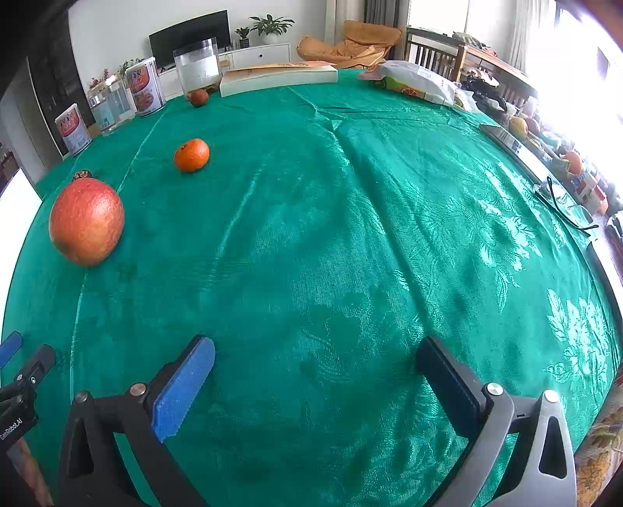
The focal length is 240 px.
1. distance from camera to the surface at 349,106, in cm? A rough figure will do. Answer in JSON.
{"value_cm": 27}
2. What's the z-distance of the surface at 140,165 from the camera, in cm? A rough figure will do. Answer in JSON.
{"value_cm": 21}
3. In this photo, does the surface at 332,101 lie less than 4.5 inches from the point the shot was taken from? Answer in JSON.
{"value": false}
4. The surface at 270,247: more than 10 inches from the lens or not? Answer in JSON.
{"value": false}
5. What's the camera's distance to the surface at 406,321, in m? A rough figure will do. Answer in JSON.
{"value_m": 0.12}
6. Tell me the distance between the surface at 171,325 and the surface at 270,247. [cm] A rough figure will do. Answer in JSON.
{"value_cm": 8}
